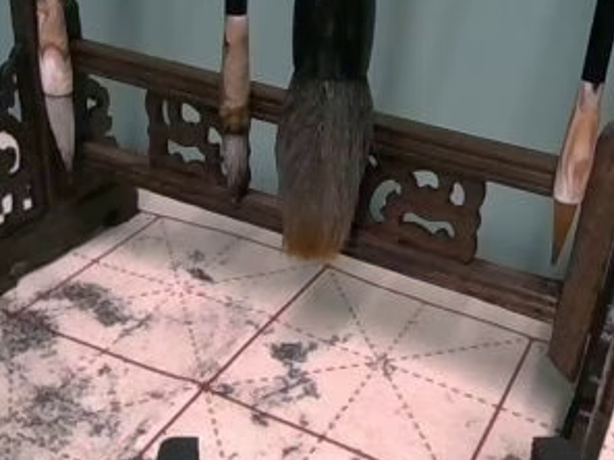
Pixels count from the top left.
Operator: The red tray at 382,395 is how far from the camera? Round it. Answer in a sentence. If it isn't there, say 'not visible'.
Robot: not visible
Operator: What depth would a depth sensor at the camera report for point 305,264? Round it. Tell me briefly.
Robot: About 15 in.
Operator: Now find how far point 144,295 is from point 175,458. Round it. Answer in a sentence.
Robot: They're about 8 in apart.
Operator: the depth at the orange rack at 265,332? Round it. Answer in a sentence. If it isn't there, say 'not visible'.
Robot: not visible
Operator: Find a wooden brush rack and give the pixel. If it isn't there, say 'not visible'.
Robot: 575,295
